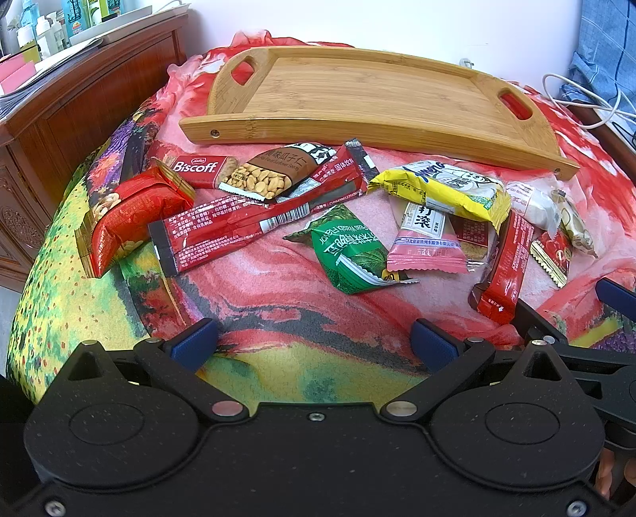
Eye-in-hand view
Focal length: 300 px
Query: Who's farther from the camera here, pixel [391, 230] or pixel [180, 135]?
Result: pixel [180, 135]
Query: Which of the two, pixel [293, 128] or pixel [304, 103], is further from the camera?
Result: pixel [304, 103]
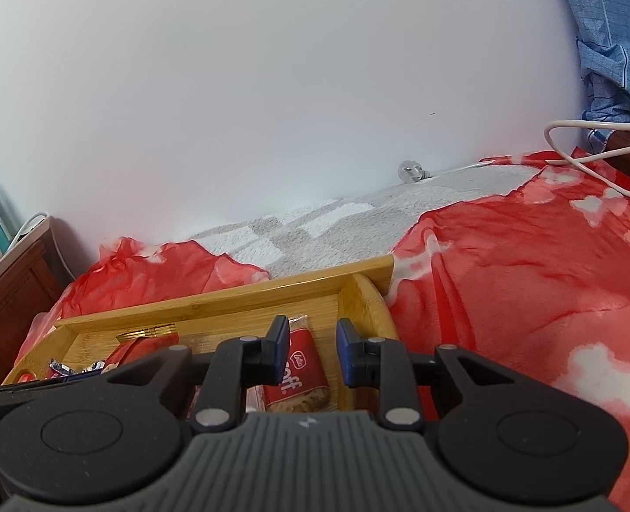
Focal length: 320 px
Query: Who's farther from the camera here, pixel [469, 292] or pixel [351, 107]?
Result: pixel [351, 107]
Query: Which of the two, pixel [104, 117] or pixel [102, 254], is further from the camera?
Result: pixel [102, 254]
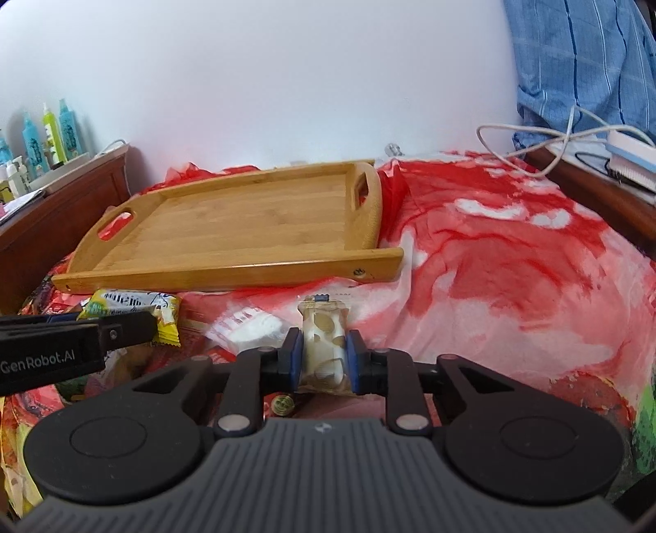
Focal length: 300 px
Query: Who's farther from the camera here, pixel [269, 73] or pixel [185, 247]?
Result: pixel [269, 73]
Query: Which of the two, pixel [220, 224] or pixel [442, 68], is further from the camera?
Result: pixel [442, 68]
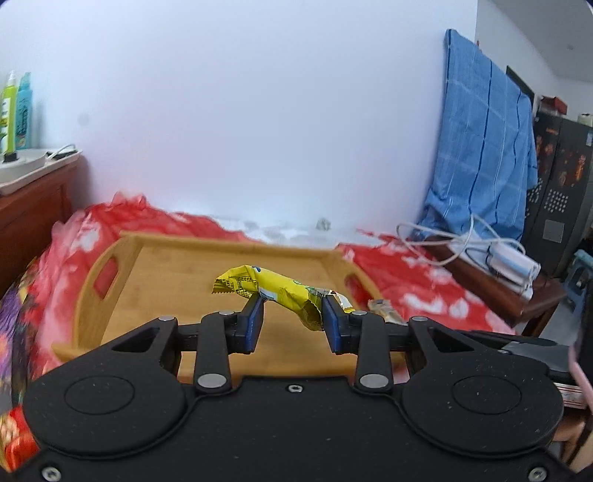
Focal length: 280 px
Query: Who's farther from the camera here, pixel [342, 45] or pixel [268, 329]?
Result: pixel [342, 45]
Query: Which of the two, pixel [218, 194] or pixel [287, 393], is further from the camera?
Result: pixel [218, 194]
